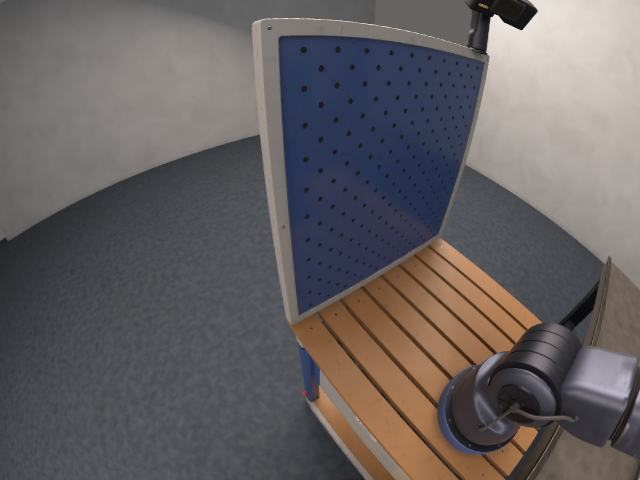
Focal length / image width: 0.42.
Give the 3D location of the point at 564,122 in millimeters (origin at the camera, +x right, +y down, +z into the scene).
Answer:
(2581, -1240, 1797)

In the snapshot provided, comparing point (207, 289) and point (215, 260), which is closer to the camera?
point (207, 289)

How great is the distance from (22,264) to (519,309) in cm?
412.6

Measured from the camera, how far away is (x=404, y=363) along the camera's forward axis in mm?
523

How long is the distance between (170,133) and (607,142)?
16.697 ft

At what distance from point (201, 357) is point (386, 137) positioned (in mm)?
1457

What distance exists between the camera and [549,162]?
2.15m

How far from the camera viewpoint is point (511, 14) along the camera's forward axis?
0.28 meters

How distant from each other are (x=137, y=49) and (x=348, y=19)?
3083mm

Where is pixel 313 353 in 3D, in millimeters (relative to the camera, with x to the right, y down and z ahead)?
(-14, 246, 547)

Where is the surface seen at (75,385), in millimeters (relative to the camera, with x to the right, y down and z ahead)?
(-1563, 930, 1020)

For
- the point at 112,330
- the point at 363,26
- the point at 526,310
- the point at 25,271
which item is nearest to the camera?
the point at 363,26

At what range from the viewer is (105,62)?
6.198ft

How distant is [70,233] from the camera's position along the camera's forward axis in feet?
6.83

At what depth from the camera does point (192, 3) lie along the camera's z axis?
2040mm

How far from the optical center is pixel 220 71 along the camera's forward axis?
2.83 meters

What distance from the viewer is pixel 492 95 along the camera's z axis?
95.12 inches

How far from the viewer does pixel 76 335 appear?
4.194 feet

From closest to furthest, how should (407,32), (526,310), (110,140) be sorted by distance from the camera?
1. (407,32)
2. (526,310)
3. (110,140)

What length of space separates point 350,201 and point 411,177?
0.550ft

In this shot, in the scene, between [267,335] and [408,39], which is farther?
[267,335]

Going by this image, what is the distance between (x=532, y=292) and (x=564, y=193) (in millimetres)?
1497

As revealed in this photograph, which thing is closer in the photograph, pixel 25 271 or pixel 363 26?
pixel 363 26
